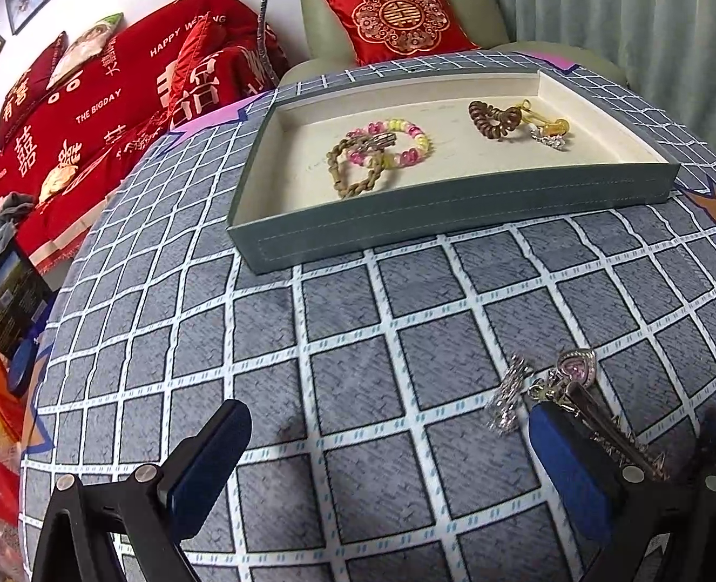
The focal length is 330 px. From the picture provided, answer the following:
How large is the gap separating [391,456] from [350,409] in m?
0.025

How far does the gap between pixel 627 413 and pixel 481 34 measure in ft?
4.378

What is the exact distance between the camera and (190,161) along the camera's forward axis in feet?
1.105

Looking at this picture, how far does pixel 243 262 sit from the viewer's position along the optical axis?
7.60 inches

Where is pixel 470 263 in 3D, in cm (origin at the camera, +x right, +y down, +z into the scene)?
(5.5, -1.4, 15.8)

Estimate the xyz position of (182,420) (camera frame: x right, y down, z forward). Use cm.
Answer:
(-8.5, 6.0, 13.5)

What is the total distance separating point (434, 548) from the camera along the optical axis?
8.5 cm

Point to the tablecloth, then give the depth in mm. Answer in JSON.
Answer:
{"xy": [439, 316], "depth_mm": 142}

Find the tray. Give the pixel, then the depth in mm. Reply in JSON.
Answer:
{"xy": [456, 213], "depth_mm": 162}

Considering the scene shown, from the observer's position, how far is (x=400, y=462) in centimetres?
10.7

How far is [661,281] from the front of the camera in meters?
0.124

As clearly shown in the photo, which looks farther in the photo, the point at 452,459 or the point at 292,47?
the point at 292,47

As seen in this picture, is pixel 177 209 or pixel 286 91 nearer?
pixel 177 209

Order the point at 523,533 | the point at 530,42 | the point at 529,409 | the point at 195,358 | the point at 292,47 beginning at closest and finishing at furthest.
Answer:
the point at 523,533 < the point at 529,409 < the point at 195,358 < the point at 530,42 < the point at 292,47

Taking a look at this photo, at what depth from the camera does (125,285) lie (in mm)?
212

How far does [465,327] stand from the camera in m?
0.136

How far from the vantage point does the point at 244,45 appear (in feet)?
2.970

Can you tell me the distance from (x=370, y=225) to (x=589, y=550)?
17.2cm

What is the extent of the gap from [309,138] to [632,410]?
0.309 meters
